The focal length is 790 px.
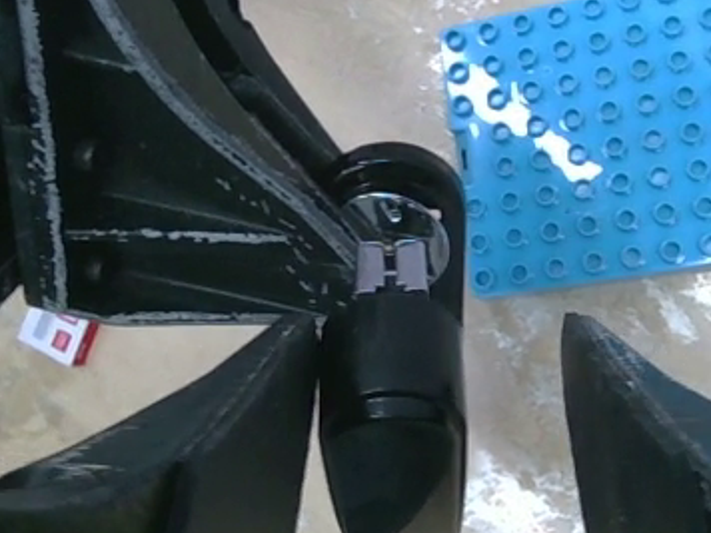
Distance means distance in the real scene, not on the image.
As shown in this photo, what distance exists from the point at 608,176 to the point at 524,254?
0.049 meters

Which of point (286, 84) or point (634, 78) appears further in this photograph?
point (634, 78)

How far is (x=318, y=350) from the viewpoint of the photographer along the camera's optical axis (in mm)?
148

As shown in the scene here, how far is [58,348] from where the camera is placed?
435 mm

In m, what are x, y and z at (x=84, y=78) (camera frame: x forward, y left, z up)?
(0.157, 0.052, 0.036)

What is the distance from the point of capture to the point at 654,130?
0.316 meters

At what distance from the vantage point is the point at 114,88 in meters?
0.157

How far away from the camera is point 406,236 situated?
178mm

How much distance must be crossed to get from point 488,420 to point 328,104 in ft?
0.573

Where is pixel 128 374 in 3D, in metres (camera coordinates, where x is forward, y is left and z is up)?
(0.429, 0.117, -0.056)

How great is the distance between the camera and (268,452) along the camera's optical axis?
110mm

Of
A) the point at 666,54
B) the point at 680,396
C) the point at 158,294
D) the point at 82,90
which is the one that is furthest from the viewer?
the point at 666,54

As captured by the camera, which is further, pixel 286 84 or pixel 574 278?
pixel 574 278

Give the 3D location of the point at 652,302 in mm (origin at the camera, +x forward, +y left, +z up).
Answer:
(330, -129, -16)

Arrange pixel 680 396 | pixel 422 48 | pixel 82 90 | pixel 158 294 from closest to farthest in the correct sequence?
pixel 680 396, pixel 82 90, pixel 158 294, pixel 422 48

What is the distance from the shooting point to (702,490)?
65 millimetres

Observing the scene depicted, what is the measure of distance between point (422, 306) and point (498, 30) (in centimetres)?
23.4

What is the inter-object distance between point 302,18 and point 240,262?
26.5 centimetres

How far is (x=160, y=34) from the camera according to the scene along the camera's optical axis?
0.150 metres

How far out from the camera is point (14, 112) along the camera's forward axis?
15.1cm

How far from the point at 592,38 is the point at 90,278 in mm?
243

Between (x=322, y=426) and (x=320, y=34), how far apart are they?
303 millimetres

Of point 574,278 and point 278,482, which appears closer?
point 278,482
